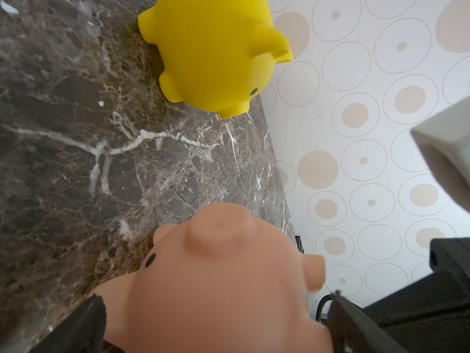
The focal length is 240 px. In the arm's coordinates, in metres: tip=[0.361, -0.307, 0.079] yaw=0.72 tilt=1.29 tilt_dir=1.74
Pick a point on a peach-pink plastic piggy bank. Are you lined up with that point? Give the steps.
Peach-pink plastic piggy bank: at (210, 319)
Going straight down, the gripper lands at: (215, 307)
Offset right in the image ≈ -0.010 m
Offset up in the image ≈ -0.003 m
Image right, in the arm's axes = (cos(yaw), sin(yaw)) = (cos(0.72), sin(0.72)) = (0.752, 0.659)
Image up, in the arm's axes = (-sin(yaw), cos(yaw)) = (-0.659, 0.752)
Move = offset right · image right + offset up · image up = -0.010 · (0.752, 0.659) + (-0.003) · (-0.659, 0.752) = (-0.006, -0.009) m
Goal = tip + move = (0.361, -0.307) + (-0.006, -0.009) = (0.355, -0.316) m
Length of the move = √((-0.006)² + (-0.009)²) = 0.011 m
Lined up (within 0.02 m)? 0.011 < 0.02, so yes
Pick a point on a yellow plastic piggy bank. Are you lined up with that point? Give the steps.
Yellow plastic piggy bank: at (207, 25)
Going straight down, the gripper lands at: (215, 307)
Offset right in the image ≈ -0.003 m
Offset up in the image ≈ 0.174 m
Image right, in the arm's axes = (cos(yaw), sin(yaw)) = (cos(0.72), sin(0.72)) = (0.752, 0.659)
Image up, in the arm's axes = (-sin(yaw), cos(yaw)) = (-0.659, 0.752)
Move = offset right · image right + offset up · image up = -0.003 · (0.752, 0.659) + 0.174 · (-0.659, 0.752) = (-0.117, 0.129) m
Goal = tip + move = (0.361, -0.307) + (-0.117, 0.129) = (0.244, -0.178) m
Length of the move = √((-0.117)² + 0.129²) = 0.174 m
Lined up (within 0.02 m)? 0.174 ≥ 0.02, so no
